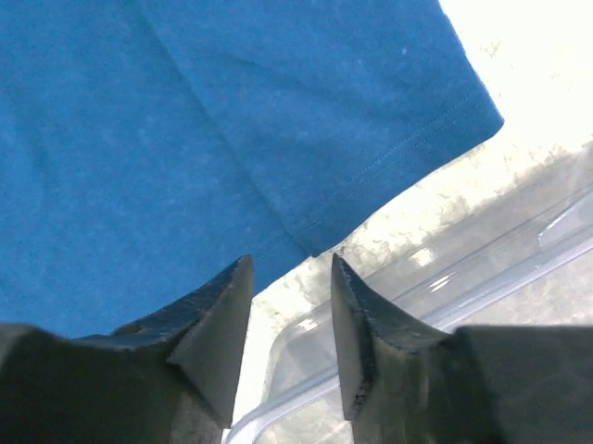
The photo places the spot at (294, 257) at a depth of 21.9cm.
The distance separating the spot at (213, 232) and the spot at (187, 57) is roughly 9.2cm.
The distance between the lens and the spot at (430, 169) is 20.4cm.
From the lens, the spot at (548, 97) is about 20.0cm away.
